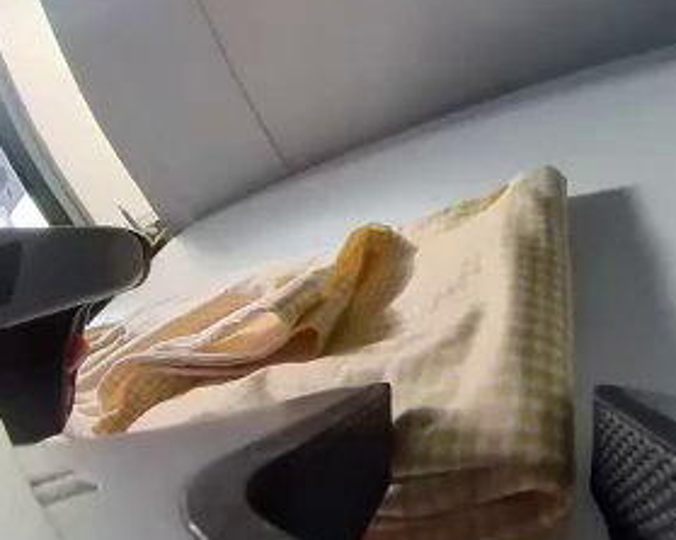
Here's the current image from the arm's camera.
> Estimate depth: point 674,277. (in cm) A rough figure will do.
12
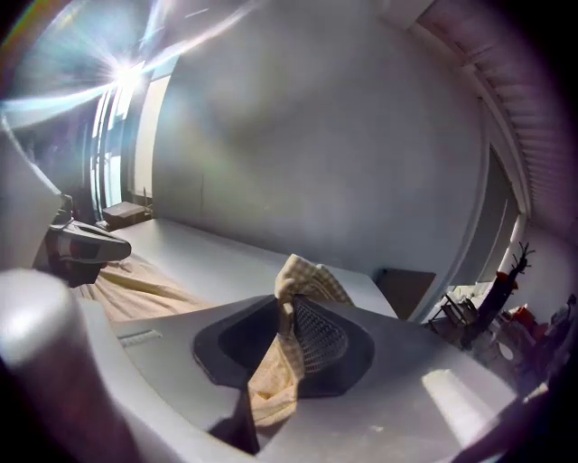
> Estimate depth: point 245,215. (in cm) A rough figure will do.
64
